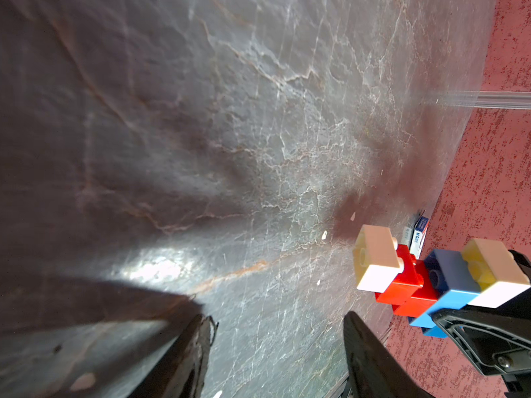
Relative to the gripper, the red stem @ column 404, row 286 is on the right.
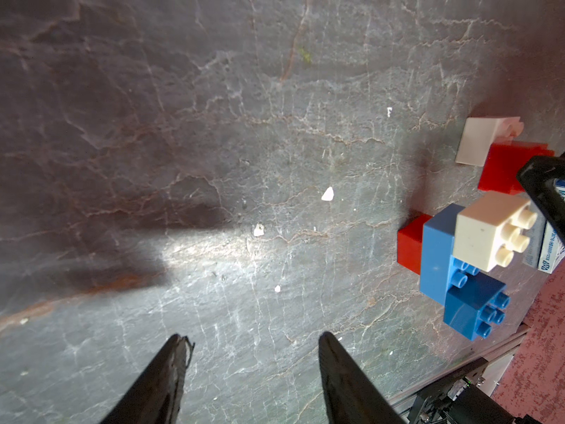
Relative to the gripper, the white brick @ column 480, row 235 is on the right.
